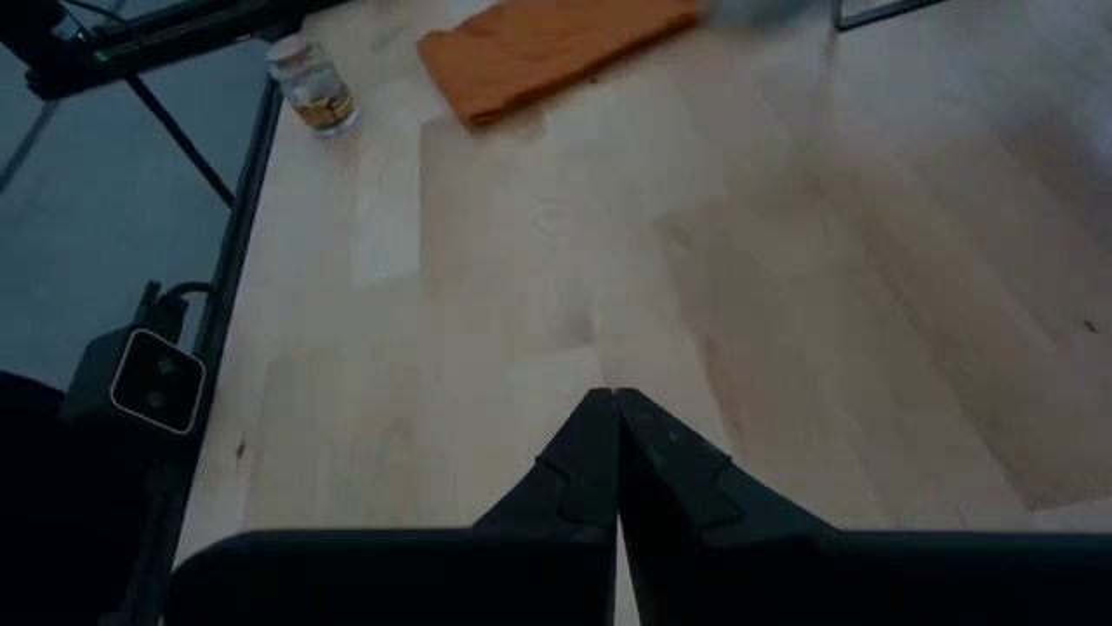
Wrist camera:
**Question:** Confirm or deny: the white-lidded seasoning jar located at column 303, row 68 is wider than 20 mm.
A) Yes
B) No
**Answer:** A

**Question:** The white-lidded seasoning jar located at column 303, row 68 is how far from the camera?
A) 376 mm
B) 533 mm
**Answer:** A

